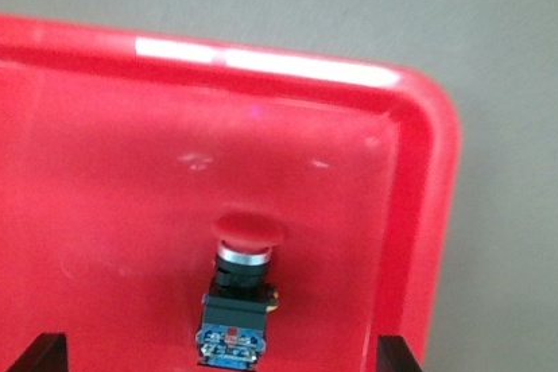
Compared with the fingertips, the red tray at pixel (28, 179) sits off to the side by 118 millimetres left.
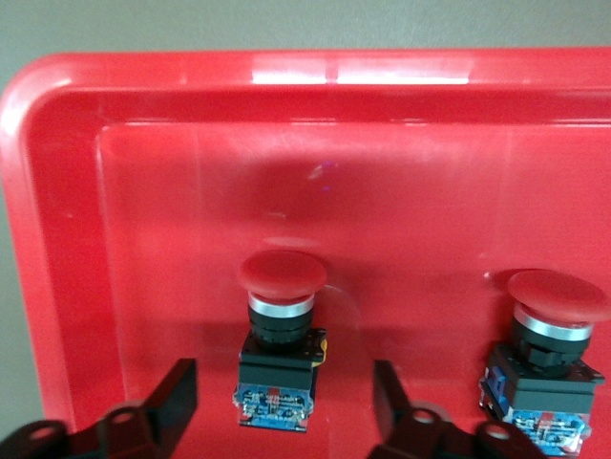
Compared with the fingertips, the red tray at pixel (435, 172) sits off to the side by 67 millimetres right.
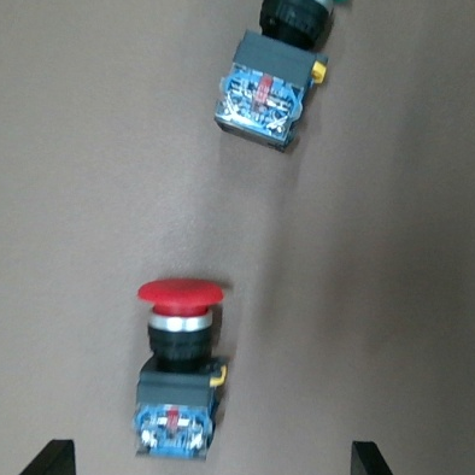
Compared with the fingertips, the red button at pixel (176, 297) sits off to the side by 18 millimetres left.
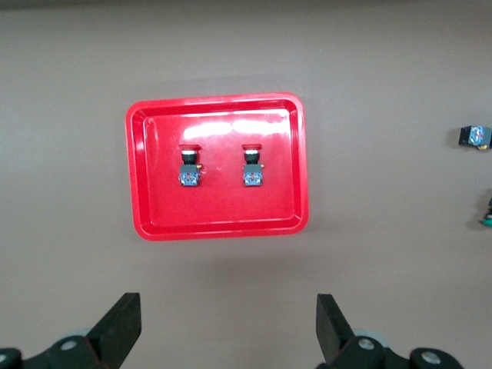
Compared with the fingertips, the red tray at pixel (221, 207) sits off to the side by 44 millimetres left.
